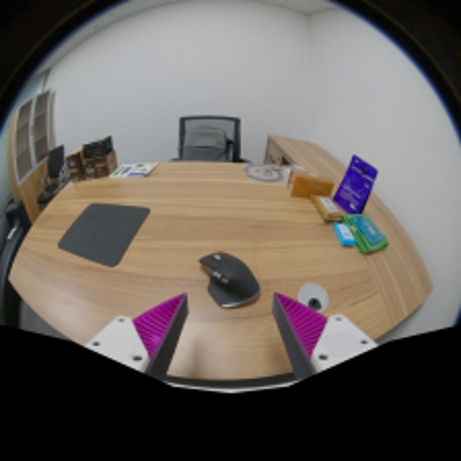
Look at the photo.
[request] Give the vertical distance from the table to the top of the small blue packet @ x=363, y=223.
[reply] Its top is 1.5 inches up.
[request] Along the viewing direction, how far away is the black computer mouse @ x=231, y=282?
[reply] I'd say 11.0 inches.
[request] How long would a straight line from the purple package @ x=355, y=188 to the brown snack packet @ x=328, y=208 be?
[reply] Roughly 6.3 inches in a straight line.
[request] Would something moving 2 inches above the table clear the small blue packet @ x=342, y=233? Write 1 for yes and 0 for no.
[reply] 1
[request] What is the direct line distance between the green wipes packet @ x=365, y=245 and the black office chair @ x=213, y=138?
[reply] I get 39.5 inches.
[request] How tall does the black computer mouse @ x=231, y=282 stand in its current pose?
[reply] Its top is 1.8 inches up.
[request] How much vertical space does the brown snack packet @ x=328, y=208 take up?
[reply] It's 1.4 inches tall.
